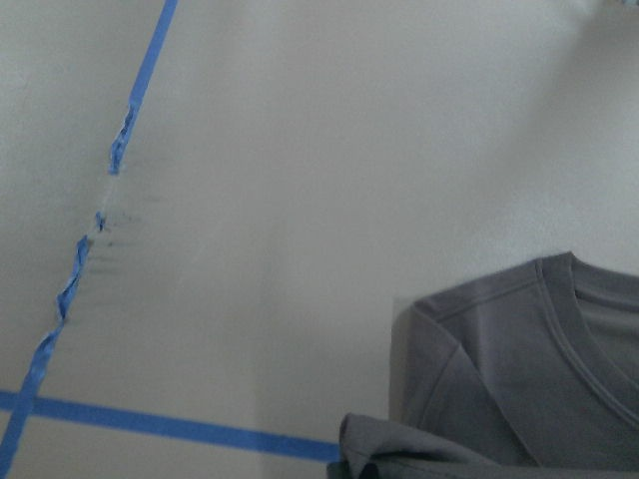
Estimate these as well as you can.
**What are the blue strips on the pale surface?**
Strips of tape

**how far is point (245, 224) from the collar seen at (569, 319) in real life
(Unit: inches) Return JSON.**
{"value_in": 8.4}

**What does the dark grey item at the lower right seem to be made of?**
It seems to be made of soft fabric.

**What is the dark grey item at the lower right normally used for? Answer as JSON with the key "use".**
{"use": "wearing on the upper body"}

